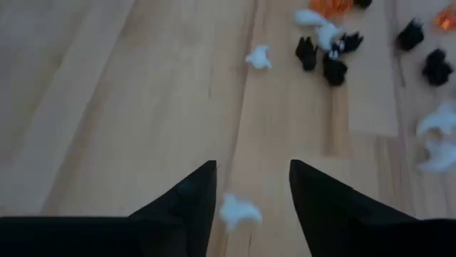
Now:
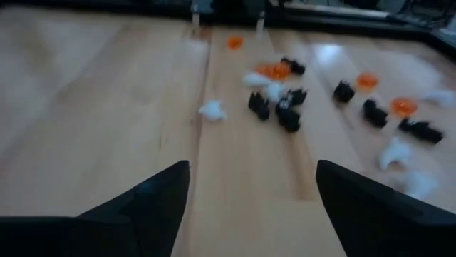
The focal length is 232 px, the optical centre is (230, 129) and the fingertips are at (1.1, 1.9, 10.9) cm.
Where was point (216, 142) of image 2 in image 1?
[259, 94]
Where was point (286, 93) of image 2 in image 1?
[339, 40]
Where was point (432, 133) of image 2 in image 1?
out of view
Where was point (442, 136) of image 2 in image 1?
out of view
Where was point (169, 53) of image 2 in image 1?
out of view
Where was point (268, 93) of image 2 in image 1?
[319, 36]
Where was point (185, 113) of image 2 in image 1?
[232, 60]
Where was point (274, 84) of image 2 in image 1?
[329, 25]
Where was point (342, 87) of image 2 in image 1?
[411, 30]
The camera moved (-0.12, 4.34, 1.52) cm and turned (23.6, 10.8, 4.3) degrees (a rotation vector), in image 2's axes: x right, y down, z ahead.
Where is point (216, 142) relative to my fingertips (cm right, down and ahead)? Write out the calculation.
Match in image 1: (259, 94)
Lens distortion: small
With the camera's turn undone = (259, 94) rotated by (-23.6, -10.8, -4.3) degrees = (216, 191)
Shift in y = 191 - 142 = 49 px
Pixels from centre = 191 - 129 = 62 px
Depth = (focal length * move down - pixels from centre * move ahead) / shift = (232 * 4.34 - 62 * 1.52) / 49 = (1006.88 - 94.24) / 49 = 912.64 / 49 = 18.6 cm
Right of the camera = (x - centre x) * depth / focal length = (216 - 230) * 18.6 / 232 = -1.1 cm
Down from the camera = (y - centre y) * depth / focal length = (142 - 129) * 18.6 / 232 = 1.0 cm
From the fingertips = (right, down, depth) - fingertips = (-1.1, 1.0, 18.6) - (1.1, 1.9, 10.9) = (-2.2, -0.9, 7.7) cm
Between the fingers? no
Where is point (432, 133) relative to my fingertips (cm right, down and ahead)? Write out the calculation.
Match in image 1: out of view, so can't triangulate
Depth by eye ≈ 21.6 cm
Right of the camera ≈ 19.0 cm
Down from the camera ≈ 0.4 cm
From the fingertips = (right, down, depth) - fingertips = (19.0, 0.4, 21.6) - (1.1, 1.9, 10.9) = (17.9, -1.5, 10.7) cm
Between the fingers? no
